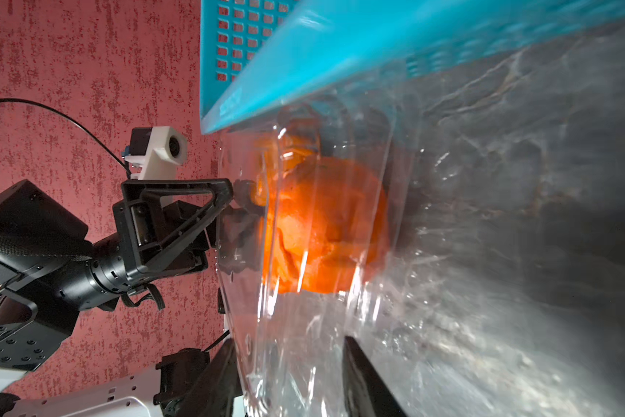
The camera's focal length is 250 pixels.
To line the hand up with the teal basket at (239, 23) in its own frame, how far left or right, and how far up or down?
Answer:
left: 46 millimetres, up: 136 millimetres
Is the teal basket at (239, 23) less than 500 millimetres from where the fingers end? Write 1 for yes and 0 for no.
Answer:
1
